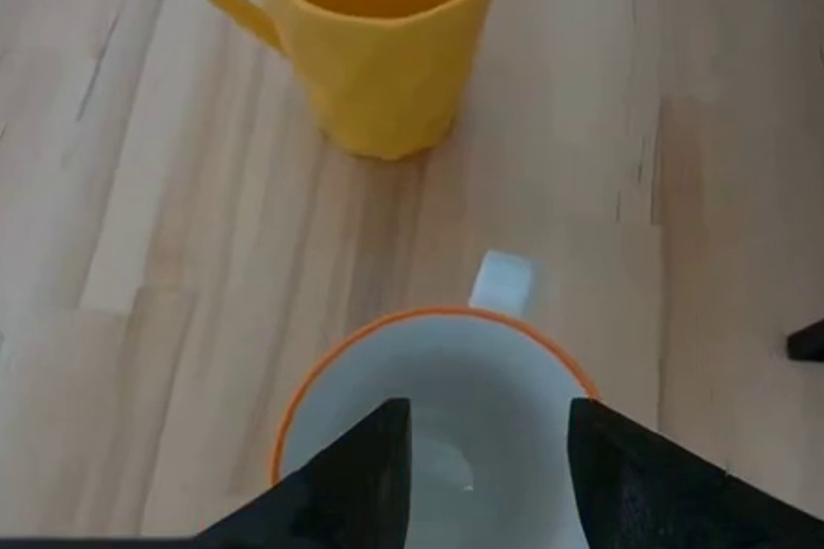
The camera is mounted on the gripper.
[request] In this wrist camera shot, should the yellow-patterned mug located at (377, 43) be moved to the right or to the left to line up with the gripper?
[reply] right
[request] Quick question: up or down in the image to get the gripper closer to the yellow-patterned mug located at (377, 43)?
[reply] up
